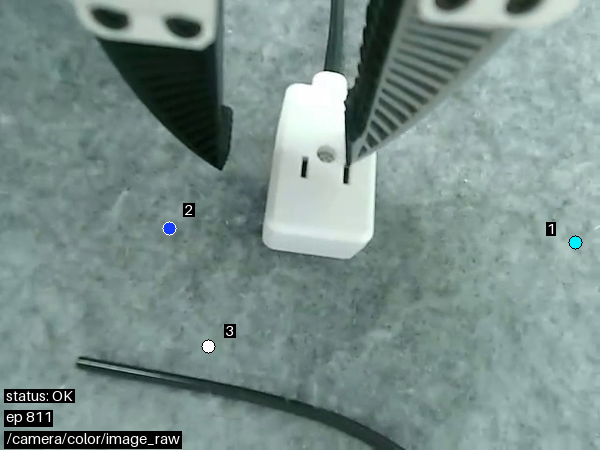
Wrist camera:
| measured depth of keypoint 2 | 13.0cm. |
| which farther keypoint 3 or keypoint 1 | Keypoint 1. |
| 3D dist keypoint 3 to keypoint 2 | 3.7cm. |
